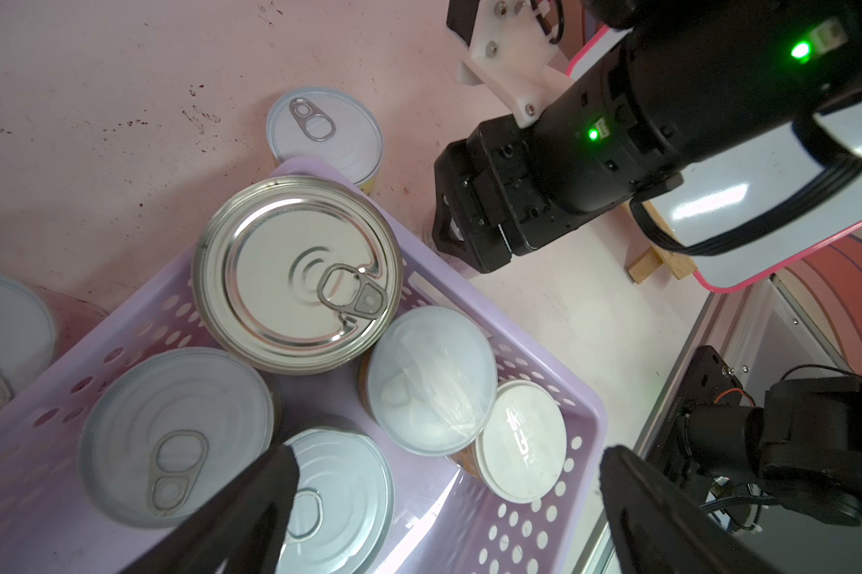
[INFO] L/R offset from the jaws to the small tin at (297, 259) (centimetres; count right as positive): -6.7
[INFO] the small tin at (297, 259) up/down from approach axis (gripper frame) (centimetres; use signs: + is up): 3.1
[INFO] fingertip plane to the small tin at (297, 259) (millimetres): 71
